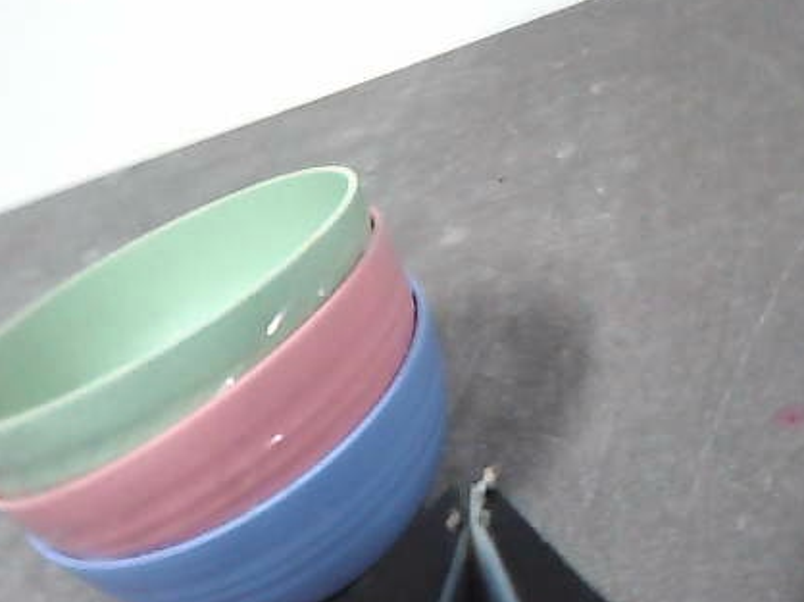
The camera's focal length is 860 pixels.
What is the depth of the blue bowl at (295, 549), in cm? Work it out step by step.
Actual size ≈ 11.3 cm
Opposite edges: (128, 601), (444, 392)
Apparent size = √((444 - 128)² + (601 - 392)²) = 379 px
Distance = focal length · actual size / apparent size = 860 · 11.3 / 379 = 25.6 cm
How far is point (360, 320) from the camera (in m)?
0.25
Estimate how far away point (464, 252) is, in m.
0.46
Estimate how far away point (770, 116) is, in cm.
44.6
